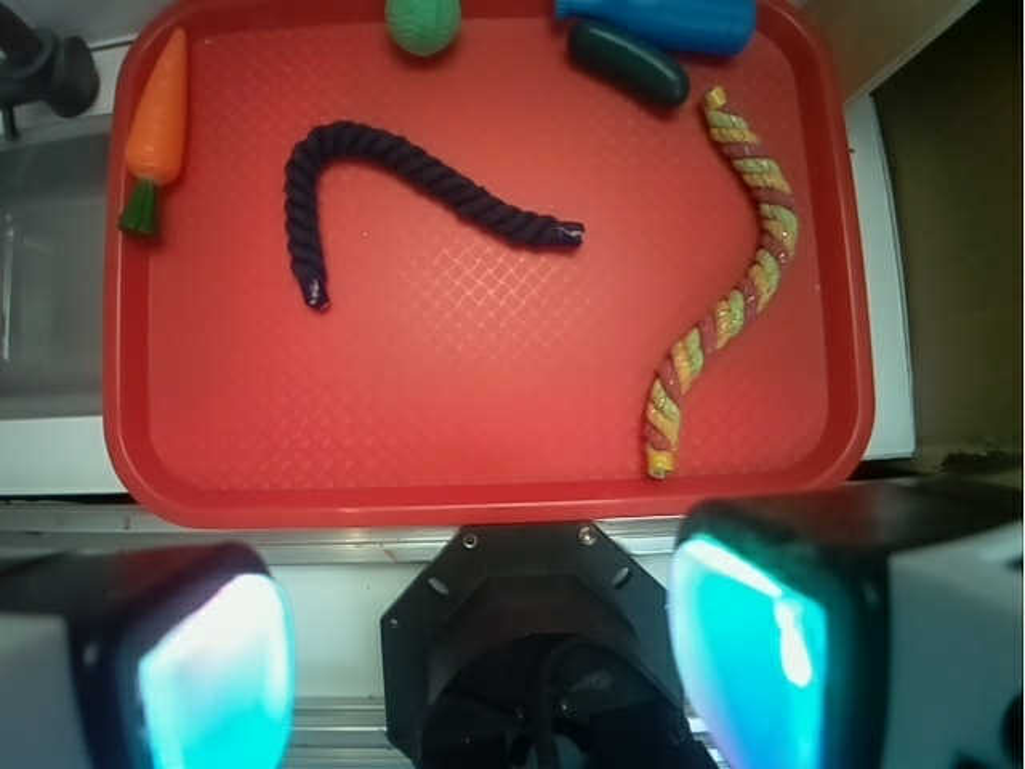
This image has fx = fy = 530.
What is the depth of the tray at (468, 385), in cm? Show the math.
Real size ≈ 39.7 cm
Opposite edges: (106, 264), (860, 264)
Size in pixels = 860 - 106 = 754 px
Distance = focal length × real size / size in pixels = 530 × 39.7 / 754 = 27.9 cm
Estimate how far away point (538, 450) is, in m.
0.276
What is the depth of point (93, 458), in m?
0.283
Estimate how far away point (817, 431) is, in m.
0.279
